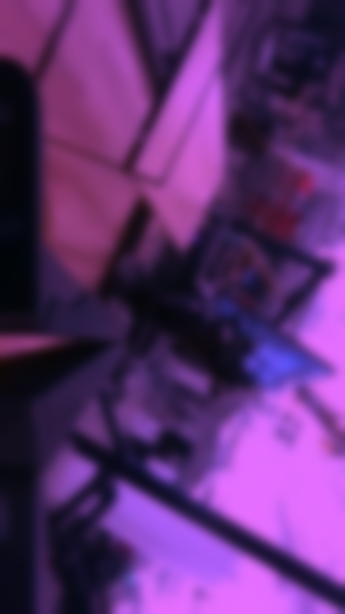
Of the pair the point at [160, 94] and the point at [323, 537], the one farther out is the point at [323, 537].
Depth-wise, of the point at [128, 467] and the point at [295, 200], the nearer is the point at [128, 467].
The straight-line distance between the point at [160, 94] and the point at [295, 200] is 4.05m.
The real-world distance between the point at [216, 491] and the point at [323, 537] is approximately 1.29m.
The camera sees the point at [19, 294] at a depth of 0.04m.
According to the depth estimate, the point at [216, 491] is 4.24m from the camera.
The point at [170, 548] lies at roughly 3.48m from the camera.
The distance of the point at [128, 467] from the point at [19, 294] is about 0.84m.
